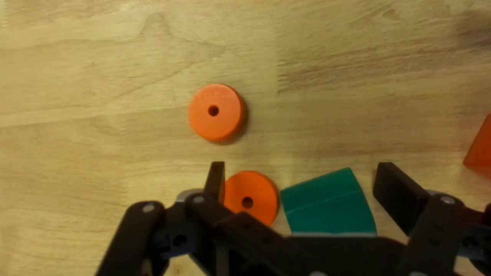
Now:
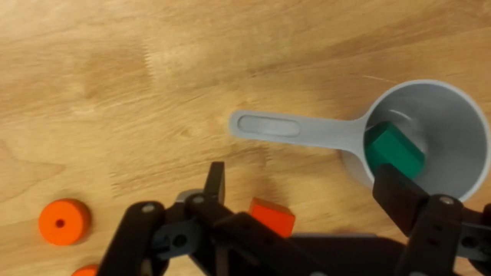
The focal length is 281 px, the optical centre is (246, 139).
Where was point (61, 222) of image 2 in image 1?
[215, 109]
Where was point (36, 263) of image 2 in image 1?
[176, 160]
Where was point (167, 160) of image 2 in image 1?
[357, 50]
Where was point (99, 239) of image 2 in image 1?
[253, 143]
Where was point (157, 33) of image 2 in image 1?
out of view
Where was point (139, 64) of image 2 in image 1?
out of view
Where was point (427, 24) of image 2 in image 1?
out of view
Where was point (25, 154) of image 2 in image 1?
[183, 31]
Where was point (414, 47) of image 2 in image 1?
out of view
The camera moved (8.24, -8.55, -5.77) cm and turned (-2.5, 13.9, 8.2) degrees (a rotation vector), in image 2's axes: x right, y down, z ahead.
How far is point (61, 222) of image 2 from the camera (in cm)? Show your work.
Match in image 1: (215, 109)
Lens distortion: small
With the camera's turn undone = (215, 109) rotated by (2.5, -13.9, -8.2) degrees = (137, 104)
Parallax in y = 104 − 222 = -118 px
Pixels from centre = 104 − 139 = -35 px
Depth = (focal length × move down − pixels from centre × move ahead) / parallax = (281 × (-8.55) − (-35) × (-5.77)) / (-118) = (-2402.55 − 201.95) / (-118) = -2604.5 / (-118) = 22.1 cm
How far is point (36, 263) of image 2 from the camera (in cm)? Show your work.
Match in image 1: (176, 160)
Lens distortion: small
With the camera's turn undone = (176, 160) rotated by (2.5, -13.9, -8.2) degrees = (101, 165)
Parallax in y = 165 − 263 = -98 px
Pixels from centre = 165 − 139 = 26 px
Depth = (focal length × move down − pixels from centre × move ahead) / parallax = (281 × (-8.55) − 26 × (-5.77)) / (-98) = (-2402.55 − (-150.02)) / (-98) = -2252.53 / (-98) = 23.0 cm
